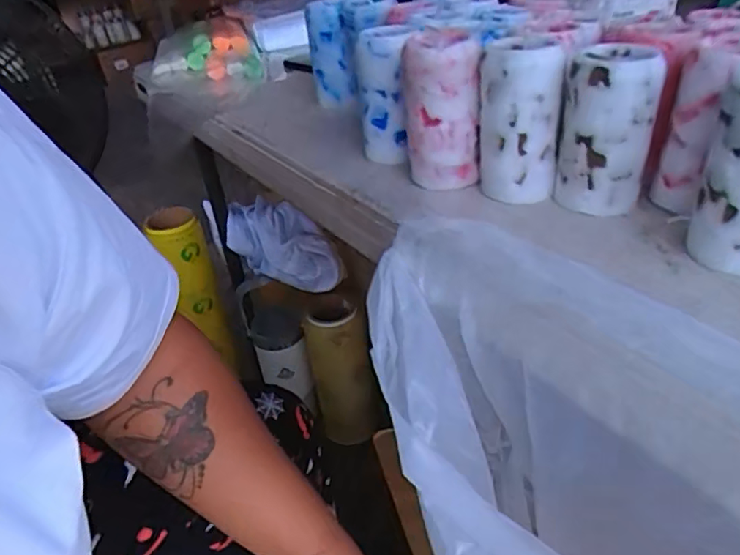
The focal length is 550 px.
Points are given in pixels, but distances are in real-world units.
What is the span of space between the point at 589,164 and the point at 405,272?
0.423 ft

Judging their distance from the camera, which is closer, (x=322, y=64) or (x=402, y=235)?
(x=402, y=235)

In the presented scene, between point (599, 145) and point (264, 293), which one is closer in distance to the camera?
point (599, 145)

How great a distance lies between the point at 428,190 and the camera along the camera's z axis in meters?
0.399

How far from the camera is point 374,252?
0.399 metres

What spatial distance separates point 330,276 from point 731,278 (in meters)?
0.731

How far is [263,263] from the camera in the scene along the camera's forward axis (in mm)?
971

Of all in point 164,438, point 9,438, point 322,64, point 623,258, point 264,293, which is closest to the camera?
point 9,438

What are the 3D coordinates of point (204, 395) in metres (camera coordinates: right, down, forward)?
(-0.109, 0.078, 0.365)

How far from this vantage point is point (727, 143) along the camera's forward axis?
0.259 metres

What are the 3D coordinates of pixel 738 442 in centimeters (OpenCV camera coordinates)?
(14.3, 6.4, 21.2)

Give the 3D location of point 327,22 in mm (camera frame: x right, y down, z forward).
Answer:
(-42, -251, 544)

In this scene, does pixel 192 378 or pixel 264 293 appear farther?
pixel 264 293

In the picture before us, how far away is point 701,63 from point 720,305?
0.447 feet

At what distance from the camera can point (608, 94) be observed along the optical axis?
30.3cm

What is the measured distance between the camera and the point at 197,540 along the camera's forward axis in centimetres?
47.9

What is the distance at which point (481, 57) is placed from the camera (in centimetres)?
33.8

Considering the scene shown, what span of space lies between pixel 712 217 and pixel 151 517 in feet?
1.458

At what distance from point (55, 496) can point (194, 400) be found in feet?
0.499

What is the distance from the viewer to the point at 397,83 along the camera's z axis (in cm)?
40.1

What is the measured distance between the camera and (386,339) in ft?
1.104

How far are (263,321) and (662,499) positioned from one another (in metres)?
0.872

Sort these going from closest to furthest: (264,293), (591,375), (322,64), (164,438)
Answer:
(591,375), (164,438), (322,64), (264,293)
